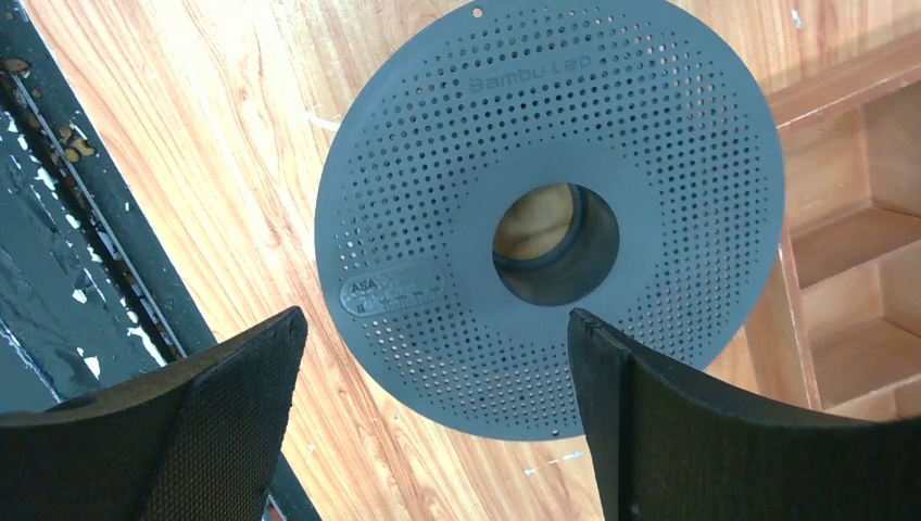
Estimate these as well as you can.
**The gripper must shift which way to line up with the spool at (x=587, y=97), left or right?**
Right.

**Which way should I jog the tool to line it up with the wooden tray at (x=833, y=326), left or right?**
Right.

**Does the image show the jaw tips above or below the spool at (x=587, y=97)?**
Below.

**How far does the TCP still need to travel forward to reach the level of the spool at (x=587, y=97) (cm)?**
Approximately 7.8 cm.

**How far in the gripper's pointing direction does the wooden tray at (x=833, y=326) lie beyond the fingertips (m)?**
Approximately 0.079 m.

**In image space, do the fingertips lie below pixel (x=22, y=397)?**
No.

